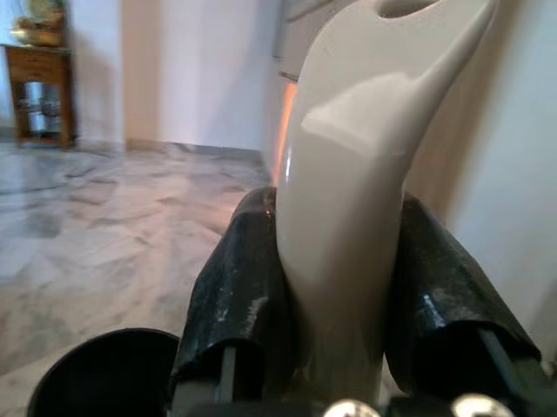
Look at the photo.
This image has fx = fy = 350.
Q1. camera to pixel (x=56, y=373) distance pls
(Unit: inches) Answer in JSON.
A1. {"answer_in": 25.1}

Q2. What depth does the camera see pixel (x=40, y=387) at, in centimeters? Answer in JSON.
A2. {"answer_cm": 60.3}

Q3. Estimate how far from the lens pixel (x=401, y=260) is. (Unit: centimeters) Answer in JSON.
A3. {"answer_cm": 6.1}

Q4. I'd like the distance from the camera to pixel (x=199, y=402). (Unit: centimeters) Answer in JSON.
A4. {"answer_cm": 8.5}

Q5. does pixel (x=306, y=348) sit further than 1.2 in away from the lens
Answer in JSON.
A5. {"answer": true}

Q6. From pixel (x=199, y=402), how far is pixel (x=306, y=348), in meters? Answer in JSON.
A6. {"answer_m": 0.038}

